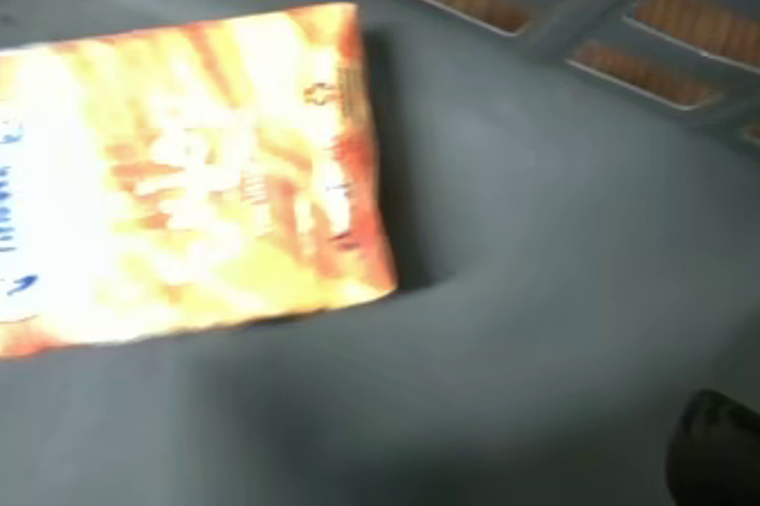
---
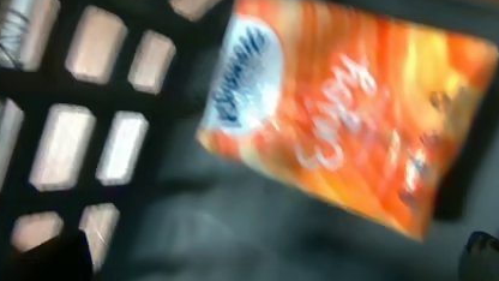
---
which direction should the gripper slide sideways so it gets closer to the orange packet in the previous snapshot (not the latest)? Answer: Left
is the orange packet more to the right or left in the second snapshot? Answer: Right
